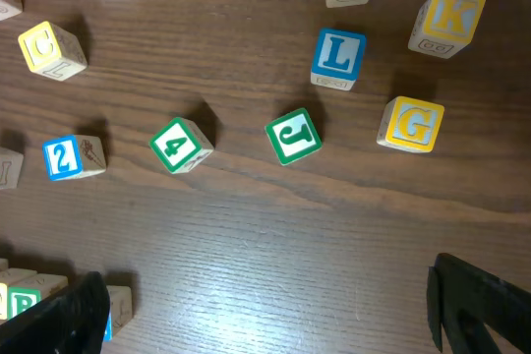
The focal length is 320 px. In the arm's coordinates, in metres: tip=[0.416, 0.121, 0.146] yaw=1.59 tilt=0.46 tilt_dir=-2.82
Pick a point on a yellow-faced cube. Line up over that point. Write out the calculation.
Yellow-faced cube: at (412, 117)
Going straight down, the gripper lands at: (289, 222)
Error right in the picture ≈ 0.080 m
Error up in the picture ≈ 0.074 m
Picture right, in the arm's axes = (cos(yaw), sin(yaw)) = (cos(1.59), sin(1.59)) = (-0.019, 1.000)
Picture up, in the arm's axes = (-sin(yaw), cos(yaw)) = (-1.000, -0.019)
Move = error right × picture right + error up × picture up = 0.080 × (-0.019, 1.000) + 0.074 × (-1.000, -0.019) = (-0.076, 0.079) m
Target = tip + move = (0.416, 0.121) + (-0.076, 0.079) = (0.340, 0.200) m
Distance to move = √((-0.076)² + 0.079²) = 0.110 m
Lined up before the move (within 0.02 m)? 0.110 ≥ 0.02, so no
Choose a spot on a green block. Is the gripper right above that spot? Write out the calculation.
Green block: at (292, 133)
Going straight down, the gripper lands at: (289, 222)
Error right in the picture ≈ 0.003 m
Error up in the picture ≈ 0.065 m
Picture right, in the arm's axes = (cos(yaw), sin(yaw)) = (cos(1.59), sin(1.59)) = (-0.019, 1.000)
Picture up, in the arm's axes = (-sin(yaw), cos(yaw)) = (-1.000, -0.019)
Move = error right × picture right + error up × picture up = 0.003 × (-0.019, 1.000) + 0.065 × (-1.000, -0.019) = (-0.065, 0.002) m
Target = tip + move = (0.416, 0.121) + (-0.065, 0.002) = (0.351, 0.123) m
Distance to move = √((-0.065)² + 0.002²) = 0.065 m
Lined up (within 0.02 m)? 0.065 ≥ 0.02, so no
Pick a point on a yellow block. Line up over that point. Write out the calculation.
Yellow block: at (40, 48)
Going straight down, the gripper lands at: (289, 222)
Error right in the picture ≈ -0.187 m
Error up in the picture ≈ 0.132 m
Picture right, in the arm's axes = (cos(yaw), sin(yaw)) = (cos(1.59), sin(1.59)) = (-0.019, 1.000)
Picture up, in the arm's axes = (-sin(yaw), cos(yaw)) = (-1.000, -0.019)
Move = error right × picture right + error up × picture up = -0.187 × (-0.019, 1.000) + 0.132 × (-1.000, -0.019) = (-0.128, -0.190) m
Target = tip + move = (0.416, 0.121) + (-0.128, -0.190) = (0.288, -0.069) m
Distance to move = √((-0.128)² + (-0.190)²) = 0.229 m
Lined up before the move (within 0.02 m)? 0.229 ≥ 0.02, so no
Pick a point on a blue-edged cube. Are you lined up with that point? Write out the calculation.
Blue-edged cube: at (337, 60)
Going straight down, the gripper lands at: (289, 222)
Error right in the picture ≈ 0.033 m
Error up in the picture ≈ 0.113 m
Picture right, in the arm's axes = (cos(yaw), sin(yaw)) = (cos(1.59), sin(1.59)) = (-0.019, 1.000)
Picture up, in the arm's axes = (-sin(yaw), cos(yaw)) = (-1.000, -0.019)
Move = error right × picture right + error up × picture up = 0.033 × (-0.019, 1.000) + 0.113 × (-1.000, -0.019) = (-0.114, 0.031) m
Target = tip + move = (0.416, 0.121) + (-0.114, 0.031) = (0.302, 0.152) m
Distance to move = √((-0.114)² + 0.031²) = 0.118 m
Lined up (within 0.02 m)? 0.118 ≥ 0.02, so no
